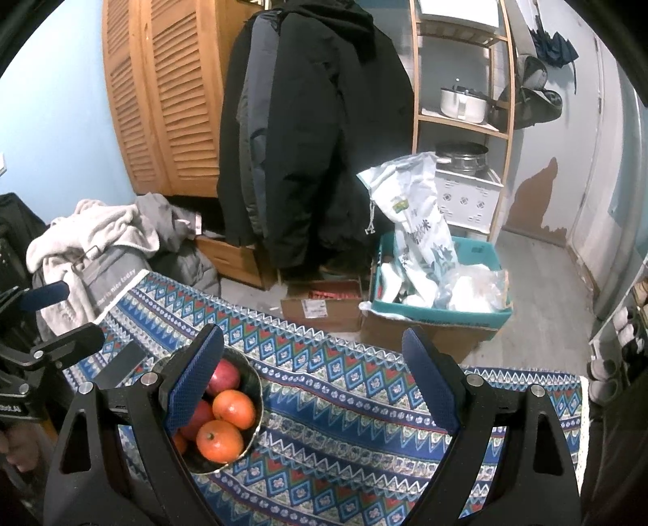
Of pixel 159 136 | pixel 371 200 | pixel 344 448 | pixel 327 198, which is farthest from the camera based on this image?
pixel 159 136

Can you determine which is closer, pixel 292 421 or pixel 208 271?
pixel 292 421

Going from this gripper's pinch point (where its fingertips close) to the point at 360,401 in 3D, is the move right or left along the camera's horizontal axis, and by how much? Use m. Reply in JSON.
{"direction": "right", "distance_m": 0.072}

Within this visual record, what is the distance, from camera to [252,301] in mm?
1027

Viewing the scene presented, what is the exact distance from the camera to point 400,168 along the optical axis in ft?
1.653

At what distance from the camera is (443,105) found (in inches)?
22.52

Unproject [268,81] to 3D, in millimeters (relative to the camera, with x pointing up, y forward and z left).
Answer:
(416, 461, 104)

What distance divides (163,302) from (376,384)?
50.7 centimetres

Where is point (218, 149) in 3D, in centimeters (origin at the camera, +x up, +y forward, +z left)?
(35.1, 68.3, 29.4)

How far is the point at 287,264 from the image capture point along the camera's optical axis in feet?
2.222

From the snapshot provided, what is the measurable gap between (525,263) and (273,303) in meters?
1.400

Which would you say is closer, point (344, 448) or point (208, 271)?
point (344, 448)

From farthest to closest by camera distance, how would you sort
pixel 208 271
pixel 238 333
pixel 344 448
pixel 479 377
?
1. pixel 208 271
2. pixel 238 333
3. pixel 344 448
4. pixel 479 377

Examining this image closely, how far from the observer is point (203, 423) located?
280mm

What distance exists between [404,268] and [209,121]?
0.698m

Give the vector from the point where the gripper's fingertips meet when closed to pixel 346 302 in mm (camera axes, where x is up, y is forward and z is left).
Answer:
(-93, 654, -102)

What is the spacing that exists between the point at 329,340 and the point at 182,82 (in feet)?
2.782

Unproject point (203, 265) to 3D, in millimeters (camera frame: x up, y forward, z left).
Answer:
(-17, 1030, 485)

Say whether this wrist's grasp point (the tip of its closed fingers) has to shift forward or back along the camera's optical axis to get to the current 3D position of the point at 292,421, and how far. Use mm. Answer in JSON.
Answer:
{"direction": "forward", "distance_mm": 183}

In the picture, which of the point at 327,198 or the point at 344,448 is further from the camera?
the point at 327,198

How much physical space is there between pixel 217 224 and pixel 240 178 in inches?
20.19

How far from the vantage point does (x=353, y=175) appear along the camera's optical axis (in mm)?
557

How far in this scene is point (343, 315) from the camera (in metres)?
0.802

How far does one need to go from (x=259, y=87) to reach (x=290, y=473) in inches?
29.21

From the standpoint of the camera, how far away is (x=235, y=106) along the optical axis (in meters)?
0.534

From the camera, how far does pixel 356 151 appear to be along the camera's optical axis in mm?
528

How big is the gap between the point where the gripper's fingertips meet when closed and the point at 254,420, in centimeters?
27.4
